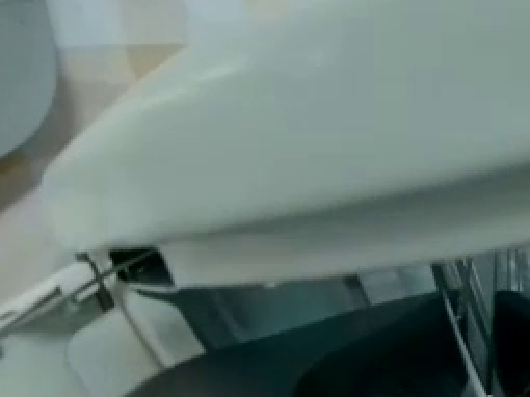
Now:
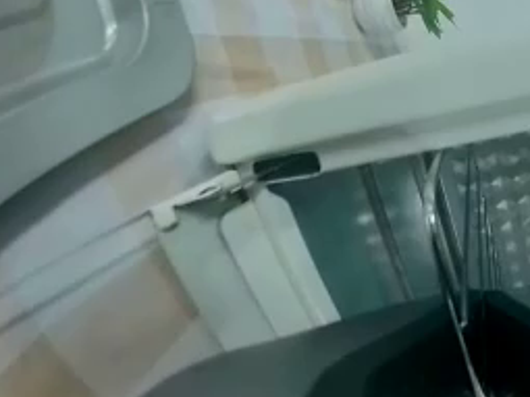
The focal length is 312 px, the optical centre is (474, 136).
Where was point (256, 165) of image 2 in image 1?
[113, 255]
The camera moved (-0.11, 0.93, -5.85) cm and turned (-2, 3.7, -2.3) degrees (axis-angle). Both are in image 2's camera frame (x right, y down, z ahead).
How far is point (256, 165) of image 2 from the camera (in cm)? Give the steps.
Same point in image 1: (113, 255)
Lens distortion: too large to triangulate
Estimated depth: about 9.1 cm
